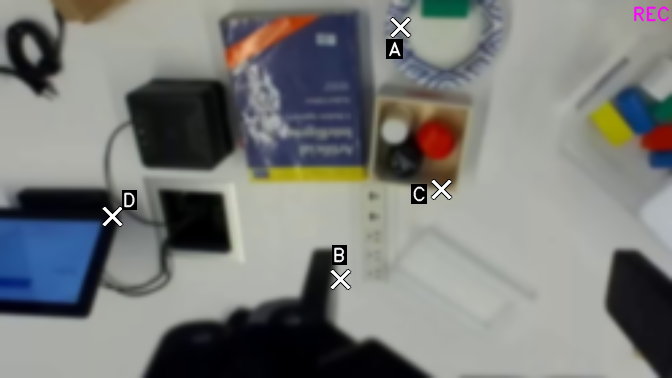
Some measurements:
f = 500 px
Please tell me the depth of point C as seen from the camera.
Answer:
28.9 in
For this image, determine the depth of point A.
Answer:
26.6 in
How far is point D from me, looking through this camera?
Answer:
34.2 in
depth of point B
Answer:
35.6 in
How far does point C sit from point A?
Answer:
9.2 in
